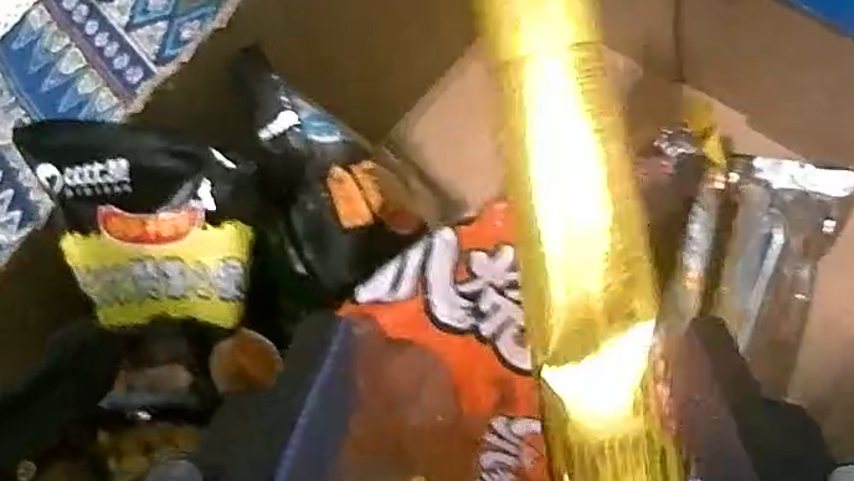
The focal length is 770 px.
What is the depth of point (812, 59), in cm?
24.9
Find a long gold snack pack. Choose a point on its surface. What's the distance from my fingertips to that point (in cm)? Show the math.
Where the fingertips would meet: pixel (517, 358), depth ≈ 12.9 cm
Long gold snack pack: pixel (582, 213), depth ≈ 17.6 cm
Forward = object depth - fingertip depth = 17.6 - 12.9 = 4.7 cm
Right of the fingertips ≈ 1.5 cm
Down from the fingertips ≈ -2.1 cm
Distance = sqrt(forward^2 + right^2 + down^2) = sqrt(4.7^2 + 1.5^2 + (-2.1)^2) = 5.4 cm
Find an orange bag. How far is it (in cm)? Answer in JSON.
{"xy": [458, 412], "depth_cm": 18.5}
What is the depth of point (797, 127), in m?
0.285
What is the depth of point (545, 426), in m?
0.174
